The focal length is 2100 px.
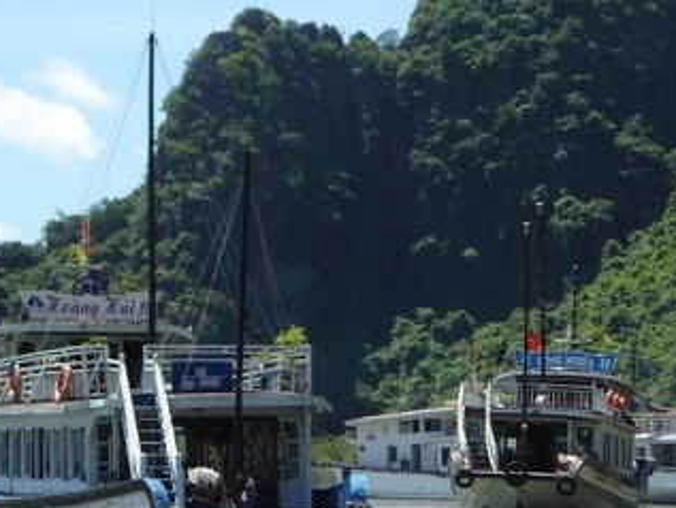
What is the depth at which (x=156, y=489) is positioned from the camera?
33033mm

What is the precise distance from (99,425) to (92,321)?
19.4 ft

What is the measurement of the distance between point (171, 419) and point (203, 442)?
1904 millimetres

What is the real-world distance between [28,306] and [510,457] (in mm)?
18821

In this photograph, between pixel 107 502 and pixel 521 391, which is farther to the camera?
pixel 521 391

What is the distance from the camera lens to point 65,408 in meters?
37.6

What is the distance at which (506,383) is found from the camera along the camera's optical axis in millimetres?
64074

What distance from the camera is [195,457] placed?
122 ft

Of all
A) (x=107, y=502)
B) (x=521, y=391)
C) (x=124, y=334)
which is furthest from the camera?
(x=521, y=391)

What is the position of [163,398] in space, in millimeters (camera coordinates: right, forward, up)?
(-2913, 35049, -2394)

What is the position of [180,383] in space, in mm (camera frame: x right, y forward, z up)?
(-2721, 36266, -2221)

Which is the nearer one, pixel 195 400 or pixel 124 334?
pixel 195 400

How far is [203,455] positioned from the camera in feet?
122

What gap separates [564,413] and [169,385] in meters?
24.7

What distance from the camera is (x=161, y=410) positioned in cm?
3497

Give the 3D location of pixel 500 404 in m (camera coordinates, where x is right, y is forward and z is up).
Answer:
(4.53, 59.31, -4.20)

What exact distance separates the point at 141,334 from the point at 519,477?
50.1 ft

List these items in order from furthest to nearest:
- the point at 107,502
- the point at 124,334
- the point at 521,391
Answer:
1. the point at 521,391
2. the point at 124,334
3. the point at 107,502

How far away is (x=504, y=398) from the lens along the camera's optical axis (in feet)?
204

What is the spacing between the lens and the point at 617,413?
6266 cm

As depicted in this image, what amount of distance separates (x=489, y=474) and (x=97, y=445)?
20.1 m

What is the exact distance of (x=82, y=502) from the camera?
1391 inches
